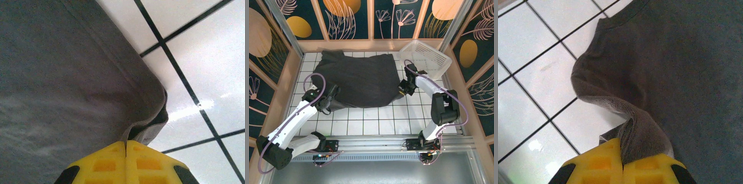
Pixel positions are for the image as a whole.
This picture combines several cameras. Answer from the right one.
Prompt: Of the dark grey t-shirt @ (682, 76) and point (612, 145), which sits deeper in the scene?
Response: The dark grey t-shirt @ (682, 76)

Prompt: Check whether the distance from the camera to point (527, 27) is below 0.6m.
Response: Yes

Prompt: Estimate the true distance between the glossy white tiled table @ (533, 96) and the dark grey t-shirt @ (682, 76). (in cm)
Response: Around 27.0cm

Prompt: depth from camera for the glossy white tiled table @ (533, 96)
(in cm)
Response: Around 25.2cm

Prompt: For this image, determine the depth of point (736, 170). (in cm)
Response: Around 27.4cm

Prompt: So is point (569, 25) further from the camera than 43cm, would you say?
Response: No

